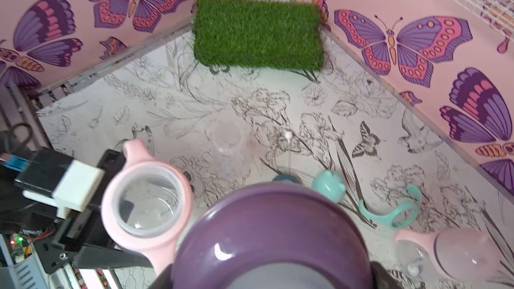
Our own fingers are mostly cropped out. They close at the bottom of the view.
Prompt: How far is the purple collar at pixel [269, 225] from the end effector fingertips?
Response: Something like 3.6cm.

